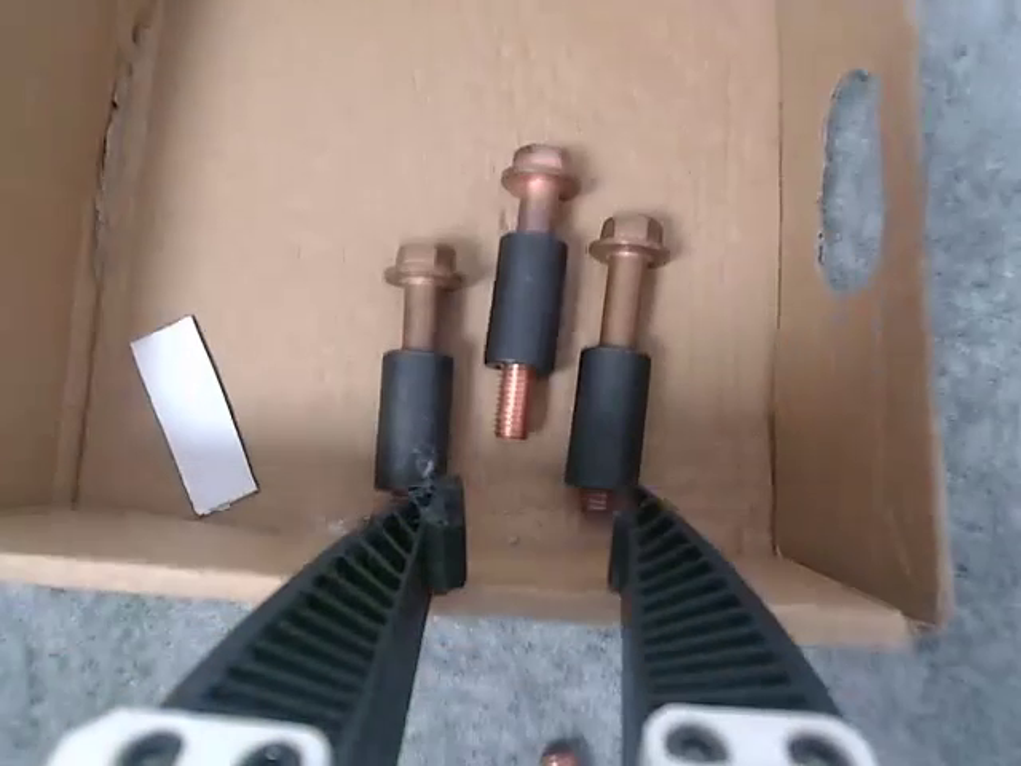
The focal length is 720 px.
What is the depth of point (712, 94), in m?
0.205
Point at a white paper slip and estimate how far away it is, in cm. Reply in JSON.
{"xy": [171, 358], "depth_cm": 19.4}
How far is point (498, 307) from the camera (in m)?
0.182
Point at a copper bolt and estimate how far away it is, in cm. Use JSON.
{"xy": [423, 270], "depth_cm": 18.1}
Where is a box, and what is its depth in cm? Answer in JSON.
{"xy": [228, 163], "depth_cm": 20.4}
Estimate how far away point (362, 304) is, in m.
0.197
